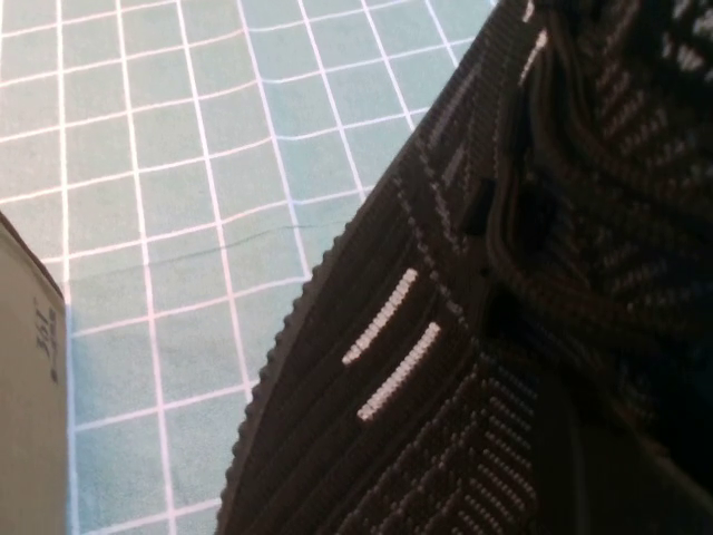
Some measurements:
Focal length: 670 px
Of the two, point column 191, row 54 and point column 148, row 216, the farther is point column 191, row 54.
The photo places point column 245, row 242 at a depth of 346 mm.
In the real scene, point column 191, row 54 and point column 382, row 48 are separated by 120 mm, point to point.
